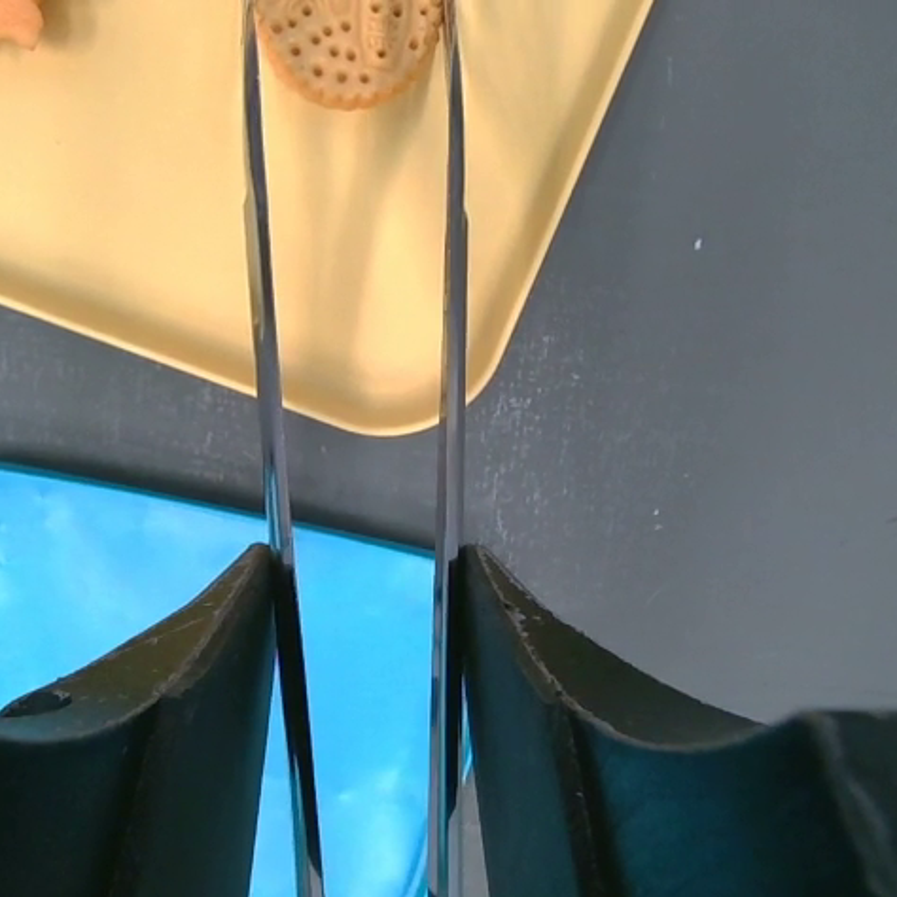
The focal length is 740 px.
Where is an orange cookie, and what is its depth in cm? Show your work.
Position in the image: (349, 55)
Opposite edges: (267, 54), (430, 54)
Size in the image = 430 - 267 = 163 px
True size ≈ 4.2 cm
Depth = focal length × true size / size in the image = 740 × 4.2 / 163 = 19.1 cm
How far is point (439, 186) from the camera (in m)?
0.206
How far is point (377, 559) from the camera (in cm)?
23.8
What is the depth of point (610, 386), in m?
0.228
